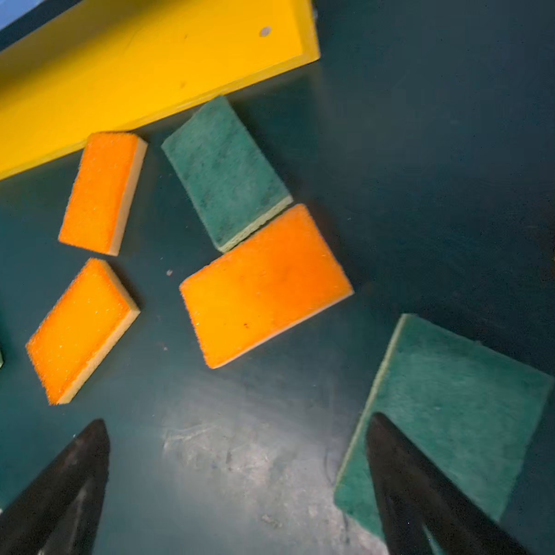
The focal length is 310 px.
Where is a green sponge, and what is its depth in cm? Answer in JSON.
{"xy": [236, 189], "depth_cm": 25.2}
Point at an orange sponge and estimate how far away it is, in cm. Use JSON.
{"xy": [276, 280], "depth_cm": 22.3}
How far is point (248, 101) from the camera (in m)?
0.288
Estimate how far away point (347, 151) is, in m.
0.242
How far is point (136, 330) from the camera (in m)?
0.289
